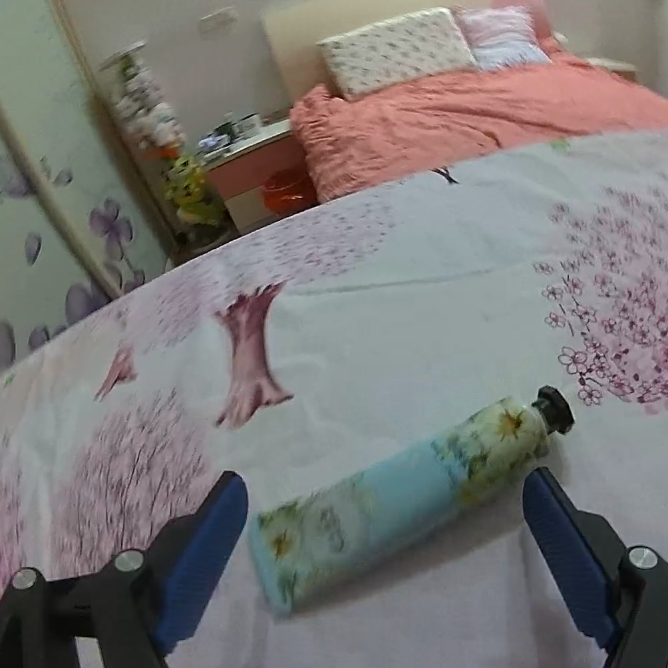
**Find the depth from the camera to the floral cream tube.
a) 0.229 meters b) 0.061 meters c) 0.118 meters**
c)

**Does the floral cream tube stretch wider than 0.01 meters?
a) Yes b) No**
a)

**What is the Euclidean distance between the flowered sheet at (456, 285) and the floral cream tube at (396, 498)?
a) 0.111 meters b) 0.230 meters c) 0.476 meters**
a)

